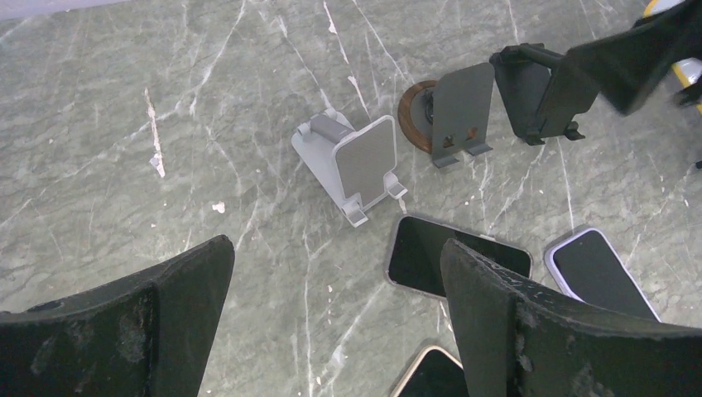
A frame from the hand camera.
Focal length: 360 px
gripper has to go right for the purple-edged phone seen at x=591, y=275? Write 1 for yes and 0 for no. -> 1
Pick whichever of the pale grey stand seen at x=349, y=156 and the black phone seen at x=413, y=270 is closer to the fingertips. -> The pale grey stand
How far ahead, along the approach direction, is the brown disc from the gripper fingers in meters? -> 0.224 m
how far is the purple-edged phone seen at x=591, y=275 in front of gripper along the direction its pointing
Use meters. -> 0.097 m
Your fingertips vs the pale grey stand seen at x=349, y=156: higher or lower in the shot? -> Lower
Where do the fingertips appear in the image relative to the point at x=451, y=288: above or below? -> Above
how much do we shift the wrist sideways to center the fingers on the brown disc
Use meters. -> Right 0.079 m
